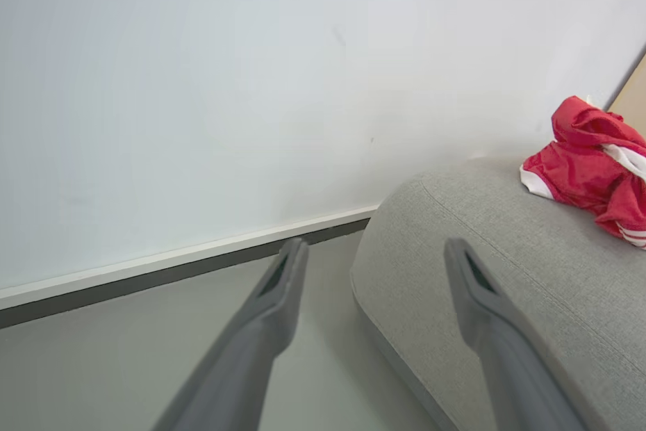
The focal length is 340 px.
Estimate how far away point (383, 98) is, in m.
0.650
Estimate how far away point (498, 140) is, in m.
1.041
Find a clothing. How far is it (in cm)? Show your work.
Location: (611, 179)
Opposite edges: (600, 226), (645, 141)
Size in the image = √((645 − 600)² + (226 − 141)²) = 96 px
Physical size ≈ 11.5 cm
Depth = focal length × physical size / size in the image = 340 × 11.5 / 96 = 40.7 cm
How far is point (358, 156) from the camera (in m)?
0.711
